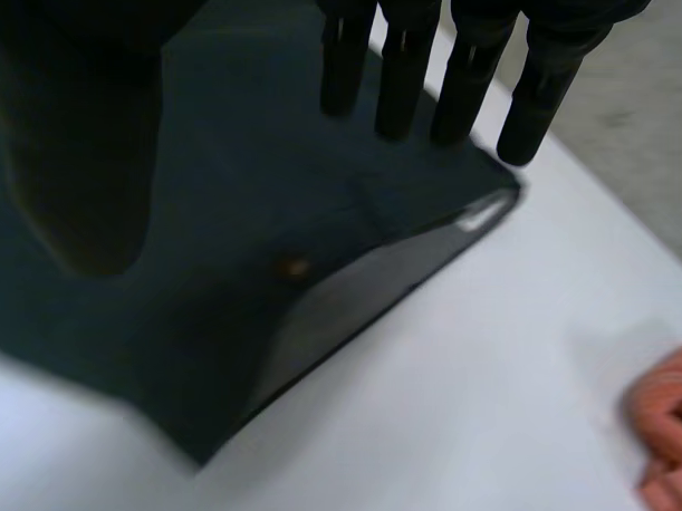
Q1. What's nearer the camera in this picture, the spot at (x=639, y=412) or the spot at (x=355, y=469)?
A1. The spot at (x=355, y=469).

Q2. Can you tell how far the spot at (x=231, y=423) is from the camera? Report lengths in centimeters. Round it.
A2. 22 centimetres.

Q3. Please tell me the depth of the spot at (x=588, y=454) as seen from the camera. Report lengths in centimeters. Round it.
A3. 31 centimetres.

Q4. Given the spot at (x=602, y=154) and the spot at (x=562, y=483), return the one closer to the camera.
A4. The spot at (x=562, y=483).

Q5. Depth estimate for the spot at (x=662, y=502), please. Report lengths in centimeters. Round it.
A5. 30 centimetres.

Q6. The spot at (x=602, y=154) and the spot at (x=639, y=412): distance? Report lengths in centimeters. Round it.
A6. 43 centimetres.

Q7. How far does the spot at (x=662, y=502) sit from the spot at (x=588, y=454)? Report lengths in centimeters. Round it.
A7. 5 centimetres.

